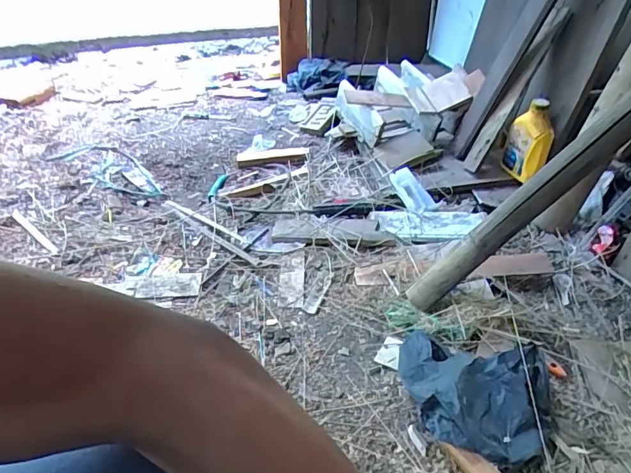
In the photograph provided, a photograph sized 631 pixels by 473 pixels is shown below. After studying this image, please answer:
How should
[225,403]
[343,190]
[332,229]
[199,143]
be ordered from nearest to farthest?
1. [225,403]
2. [332,229]
3. [343,190]
4. [199,143]

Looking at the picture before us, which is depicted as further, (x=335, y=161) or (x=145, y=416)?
(x=335, y=161)

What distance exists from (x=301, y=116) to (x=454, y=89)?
1.716 ft

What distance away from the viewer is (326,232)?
1.116 meters

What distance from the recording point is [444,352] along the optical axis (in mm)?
827

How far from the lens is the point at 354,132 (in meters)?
1.410

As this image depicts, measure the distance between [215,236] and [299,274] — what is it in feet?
0.759

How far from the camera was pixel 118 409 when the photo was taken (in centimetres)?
18.3

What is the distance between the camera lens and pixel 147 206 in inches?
51.38

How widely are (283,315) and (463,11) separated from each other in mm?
1434

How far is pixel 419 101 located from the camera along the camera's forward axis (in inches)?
53.14

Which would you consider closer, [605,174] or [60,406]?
[60,406]

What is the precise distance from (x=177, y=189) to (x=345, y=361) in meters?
0.780

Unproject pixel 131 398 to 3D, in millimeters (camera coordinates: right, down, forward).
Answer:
(-70, 62, 185)

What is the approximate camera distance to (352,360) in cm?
85.0

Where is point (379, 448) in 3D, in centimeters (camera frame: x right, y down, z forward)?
(9.6, 31.7, 71.9)

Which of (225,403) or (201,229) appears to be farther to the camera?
(201,229)

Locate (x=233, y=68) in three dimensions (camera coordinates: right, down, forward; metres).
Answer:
(-0.372, -0.766, 2.225)

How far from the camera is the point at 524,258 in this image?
102.3 cm

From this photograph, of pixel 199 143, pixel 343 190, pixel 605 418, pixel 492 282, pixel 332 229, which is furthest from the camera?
pixel 199 143

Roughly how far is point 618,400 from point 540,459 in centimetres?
19.7

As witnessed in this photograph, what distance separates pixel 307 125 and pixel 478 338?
3.170ft

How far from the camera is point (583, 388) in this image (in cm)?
78.7
